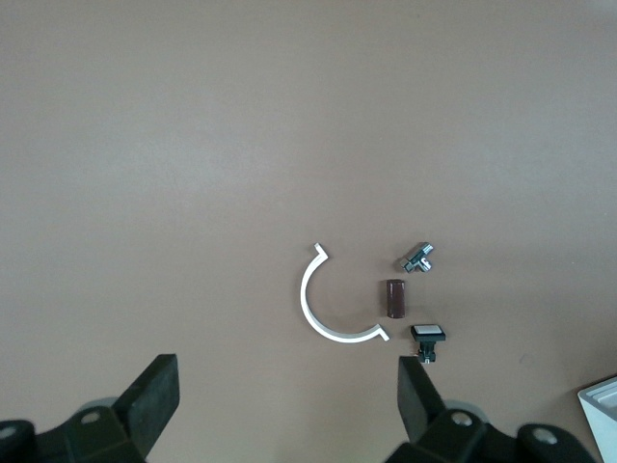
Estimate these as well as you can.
Give the depth of the point at <86, 367> relative to the camera. No need to be exact.
It's 26 inches away.
Is the point at <502, 283> less than 10 inches away from where the picture was taken? Return a boolean.
false
Who's closer to the camera, the point at <77, 440> or the point at <328, 286>?
The point at <77, 440> is in front.
Estimate depth: the point at <472, 287>. No need to be exact.
I'd estimate 25 inches.
Guess how far the point at <282, 207> is from the lens. No need to be exact.
About 25 inches from the camera.
Straight-line distance, the point at <502, 283> to the point at <328, 286>? No need to be exact.
Somewhere around 12 inches.
Camera-to-point at <413, 420> range? No need to be exact.
The point at <413, 420> sits about 5 inches away.
